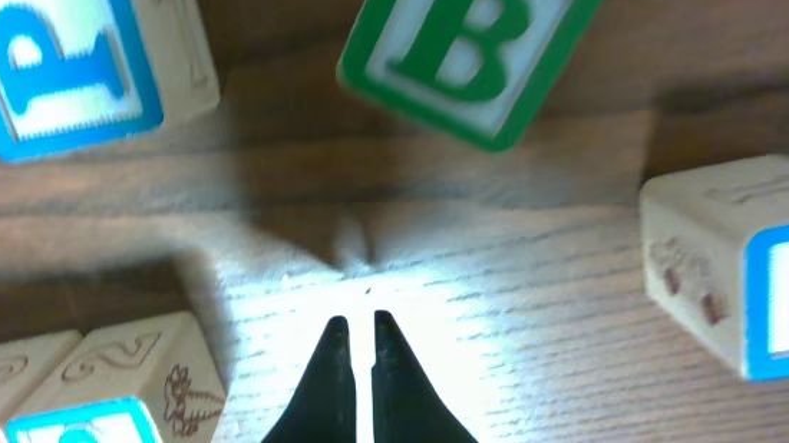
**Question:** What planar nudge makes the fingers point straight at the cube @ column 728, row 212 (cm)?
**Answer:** 6.9 cm to the right, then 3.1 cm up

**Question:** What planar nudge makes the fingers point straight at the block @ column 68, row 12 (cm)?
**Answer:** 4.1 cm to the left, then 6.6 cm up

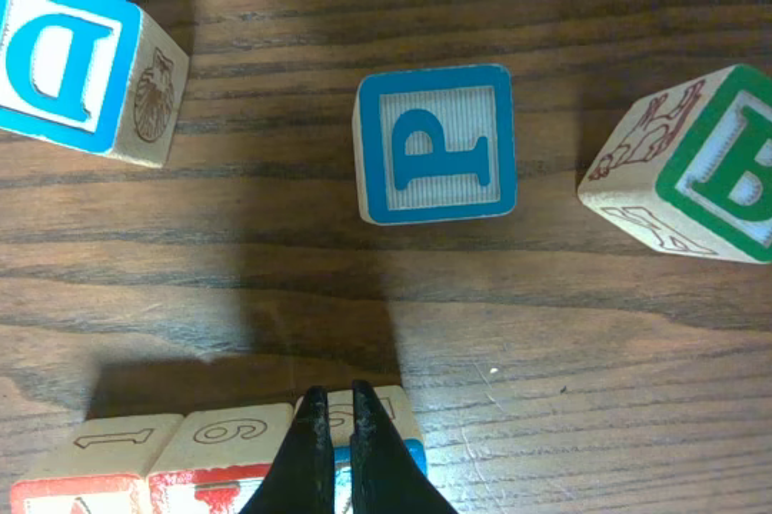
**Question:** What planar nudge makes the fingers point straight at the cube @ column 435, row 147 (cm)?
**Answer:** 2.1 cm to the right, then 5.2 cm up

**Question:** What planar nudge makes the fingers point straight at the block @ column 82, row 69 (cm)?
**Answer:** 4.8 cm to the left, then 6.7 cm up

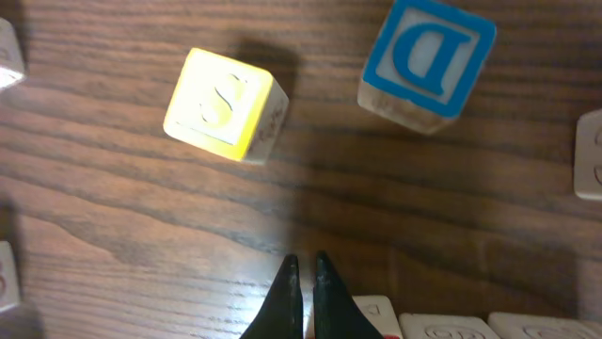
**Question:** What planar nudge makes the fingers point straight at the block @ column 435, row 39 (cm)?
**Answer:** 4.0 cm to the right, then 6.9 cm up

